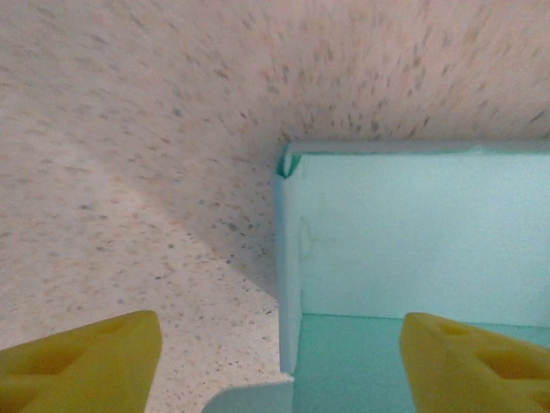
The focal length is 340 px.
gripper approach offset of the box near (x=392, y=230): 7 cm
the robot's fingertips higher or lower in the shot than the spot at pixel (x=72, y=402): Higher
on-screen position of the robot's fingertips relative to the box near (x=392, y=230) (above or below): Below
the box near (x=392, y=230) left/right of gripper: Right
